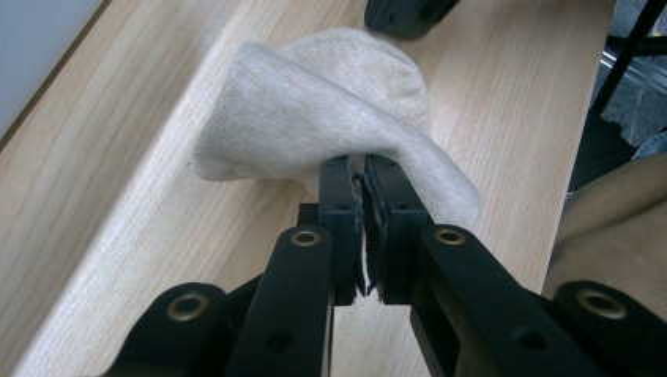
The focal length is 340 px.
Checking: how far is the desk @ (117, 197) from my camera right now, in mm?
128
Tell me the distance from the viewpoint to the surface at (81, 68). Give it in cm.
13.5
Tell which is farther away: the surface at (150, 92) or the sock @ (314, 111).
surface at (150, 92)
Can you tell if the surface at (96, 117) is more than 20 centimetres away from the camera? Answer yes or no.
no
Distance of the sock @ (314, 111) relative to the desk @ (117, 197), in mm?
88
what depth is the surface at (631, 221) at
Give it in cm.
20.3
